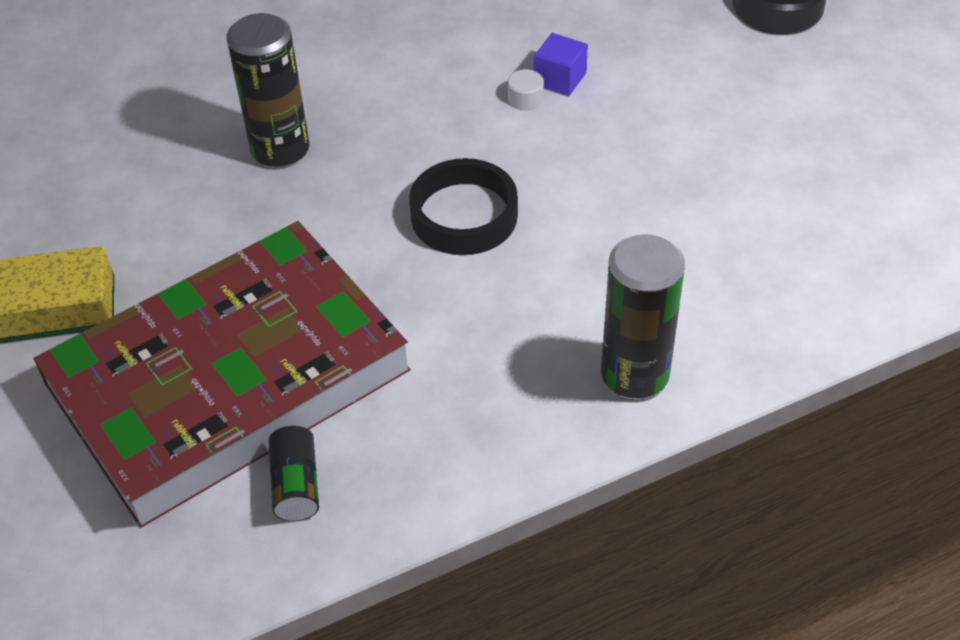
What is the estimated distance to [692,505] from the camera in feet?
5.94

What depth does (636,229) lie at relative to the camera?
1143 millimetres

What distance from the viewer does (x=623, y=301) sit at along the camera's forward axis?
0.95m

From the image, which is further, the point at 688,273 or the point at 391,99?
the point at 391,99

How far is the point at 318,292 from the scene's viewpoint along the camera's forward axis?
1060mm

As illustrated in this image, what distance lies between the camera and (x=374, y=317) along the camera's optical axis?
1.04 m

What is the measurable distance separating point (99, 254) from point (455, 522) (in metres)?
0.37

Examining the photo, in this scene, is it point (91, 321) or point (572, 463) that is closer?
point (572, 463)

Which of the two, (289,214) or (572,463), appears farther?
(289,214)

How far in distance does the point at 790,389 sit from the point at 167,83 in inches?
25.42

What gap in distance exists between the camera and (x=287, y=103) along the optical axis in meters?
1.15

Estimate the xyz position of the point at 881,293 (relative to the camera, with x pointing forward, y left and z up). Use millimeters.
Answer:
(1091, -323, 21)

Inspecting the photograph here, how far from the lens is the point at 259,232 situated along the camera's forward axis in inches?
45.32

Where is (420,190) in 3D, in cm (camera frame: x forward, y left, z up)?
(114.8, 5.0, 11.0)

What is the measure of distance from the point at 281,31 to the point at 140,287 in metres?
0.24

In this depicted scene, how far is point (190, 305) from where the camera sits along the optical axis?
3.459 feet

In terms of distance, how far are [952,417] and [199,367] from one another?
1238 millimetres

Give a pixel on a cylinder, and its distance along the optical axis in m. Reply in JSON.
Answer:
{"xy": [525, 89], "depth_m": 1.226}
